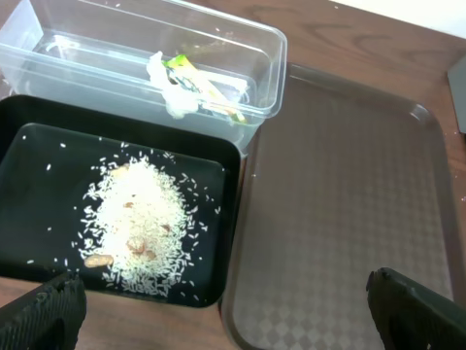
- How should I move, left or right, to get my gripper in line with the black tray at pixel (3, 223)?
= left
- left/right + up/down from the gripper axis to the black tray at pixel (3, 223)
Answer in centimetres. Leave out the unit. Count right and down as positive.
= (-22.6, 11.2)
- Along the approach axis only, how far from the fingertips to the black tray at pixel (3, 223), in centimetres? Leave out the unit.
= 19.4
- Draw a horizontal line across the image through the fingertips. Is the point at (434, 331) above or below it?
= below
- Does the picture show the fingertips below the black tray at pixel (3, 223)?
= yes
